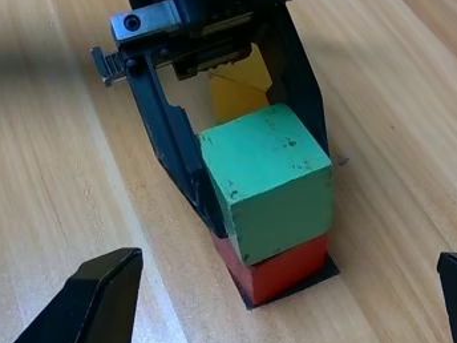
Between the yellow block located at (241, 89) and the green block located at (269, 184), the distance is 0.104 metres.
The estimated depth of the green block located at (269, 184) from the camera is 0.186 metres.
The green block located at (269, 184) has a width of 0.043 metres.
